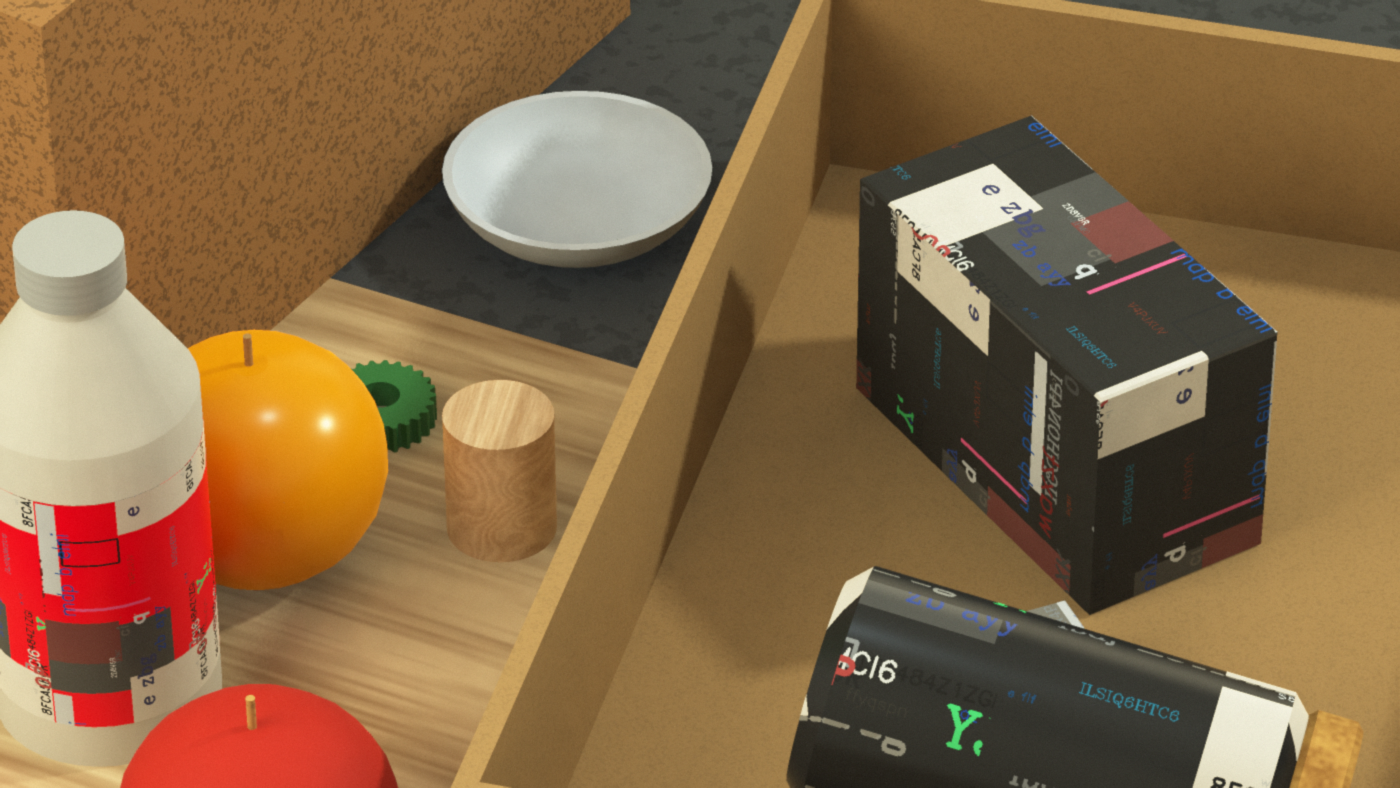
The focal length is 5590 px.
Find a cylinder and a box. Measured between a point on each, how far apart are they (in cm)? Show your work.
Cylinder: pixel (500, 470), depth: about 163.1 cm
Box: pixel (1064, 362), depth: about 159.1 cm
Offset across the image: about 16.5 cm
Depth offset = 163.1 - 159.1 = 4.0 cm
Straight-line distance = sqrt(offset across the image^2 + depth offset^2) = sqrt(16.5^2 + 4.0^2) = 17.0 cm
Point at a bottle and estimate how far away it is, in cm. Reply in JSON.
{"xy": [98, 505], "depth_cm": 152.4}
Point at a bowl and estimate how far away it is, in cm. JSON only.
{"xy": [577, 177], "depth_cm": 179.9}
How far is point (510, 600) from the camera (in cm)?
163.9
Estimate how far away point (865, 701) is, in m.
1.47
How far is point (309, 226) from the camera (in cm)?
174.0
